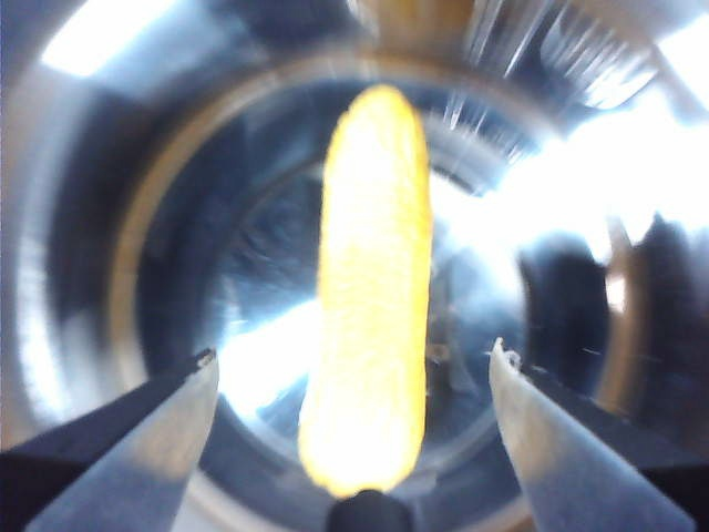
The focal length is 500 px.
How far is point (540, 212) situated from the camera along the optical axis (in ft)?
0.697

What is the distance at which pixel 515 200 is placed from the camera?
0.703 feet

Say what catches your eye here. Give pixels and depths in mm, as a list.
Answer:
- yellow corn (371, 288): 169 mm

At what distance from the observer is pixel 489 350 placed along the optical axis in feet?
0.701

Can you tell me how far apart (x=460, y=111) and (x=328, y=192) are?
7.7 cm

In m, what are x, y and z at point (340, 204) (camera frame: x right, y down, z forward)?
(-0.008, -0.021, 0.175)

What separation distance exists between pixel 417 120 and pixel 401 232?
0.044 meters

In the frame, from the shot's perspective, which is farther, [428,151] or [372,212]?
[428,151]

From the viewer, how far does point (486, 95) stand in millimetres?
212

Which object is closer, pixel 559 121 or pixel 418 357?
pixel 418 357

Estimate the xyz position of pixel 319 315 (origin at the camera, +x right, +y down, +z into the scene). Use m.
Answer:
(-0.015, 0.018, 0.176)

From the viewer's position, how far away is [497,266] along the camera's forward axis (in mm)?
214

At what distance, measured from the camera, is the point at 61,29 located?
0.179m

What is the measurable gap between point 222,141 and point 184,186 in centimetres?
2.4

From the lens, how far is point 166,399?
0.081m

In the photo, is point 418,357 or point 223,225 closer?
point 418,357

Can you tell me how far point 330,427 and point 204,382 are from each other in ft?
0.242

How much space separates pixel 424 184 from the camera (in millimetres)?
181
